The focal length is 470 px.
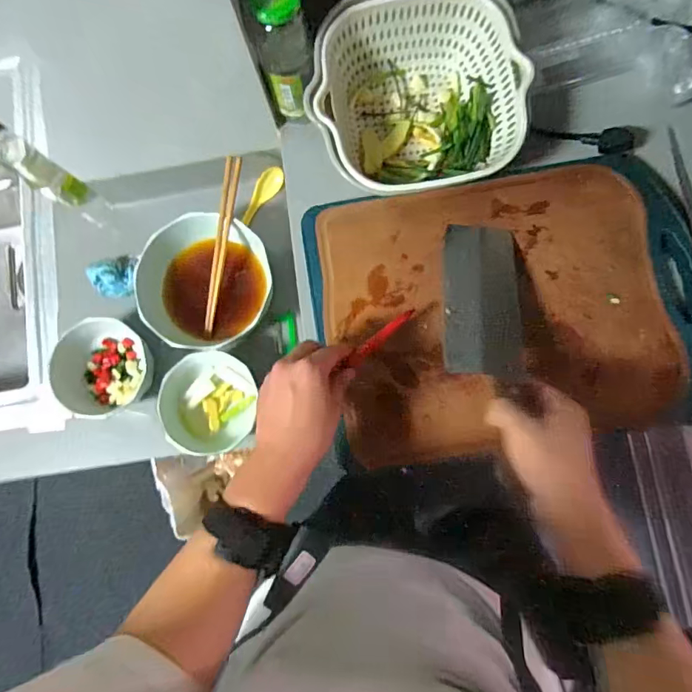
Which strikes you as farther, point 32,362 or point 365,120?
point 32,362

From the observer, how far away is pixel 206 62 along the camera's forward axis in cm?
112.0

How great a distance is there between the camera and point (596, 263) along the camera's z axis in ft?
1.629

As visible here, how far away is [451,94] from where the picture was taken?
1.747 feet

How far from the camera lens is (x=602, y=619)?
0.328m

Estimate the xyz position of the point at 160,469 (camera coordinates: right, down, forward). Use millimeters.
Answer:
(-272, 181, 696)

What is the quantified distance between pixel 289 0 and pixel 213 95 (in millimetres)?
862

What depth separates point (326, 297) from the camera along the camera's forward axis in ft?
1.710

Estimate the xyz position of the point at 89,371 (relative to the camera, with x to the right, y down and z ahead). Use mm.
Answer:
(-344, 33, 629)

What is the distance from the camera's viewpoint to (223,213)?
586mm

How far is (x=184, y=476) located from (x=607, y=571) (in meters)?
0.576

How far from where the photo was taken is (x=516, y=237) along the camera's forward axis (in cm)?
50.5

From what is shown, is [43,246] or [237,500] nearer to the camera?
[237,500]

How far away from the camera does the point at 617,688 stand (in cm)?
31.0

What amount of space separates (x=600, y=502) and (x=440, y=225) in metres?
0.310

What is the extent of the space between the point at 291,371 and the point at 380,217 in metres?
0.225

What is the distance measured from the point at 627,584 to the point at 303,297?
0.394m

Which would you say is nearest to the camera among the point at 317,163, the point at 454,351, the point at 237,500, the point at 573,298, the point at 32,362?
the point at 237,500

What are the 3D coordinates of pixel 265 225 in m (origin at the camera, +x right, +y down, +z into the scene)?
(-0.110, -0.165, 0.635)

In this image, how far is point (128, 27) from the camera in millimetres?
987

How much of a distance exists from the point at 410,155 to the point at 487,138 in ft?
0.283

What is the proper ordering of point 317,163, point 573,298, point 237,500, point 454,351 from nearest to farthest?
point 237,500 → point 454,351 → point 573,298 → point 317,163

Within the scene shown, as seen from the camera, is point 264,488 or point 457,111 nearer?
point 264,488
